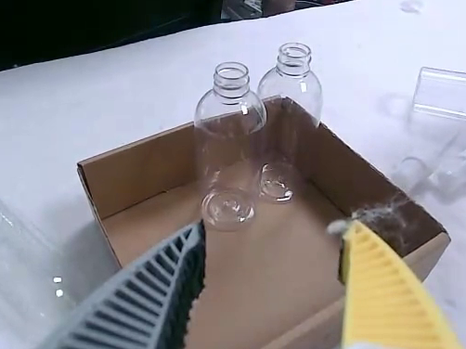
The straight-line distance between the bottle at <229, 121> and the cardboard box at <268, 311> is 11cm.
The width across the bottle at <229, 121> works out to 4cm.
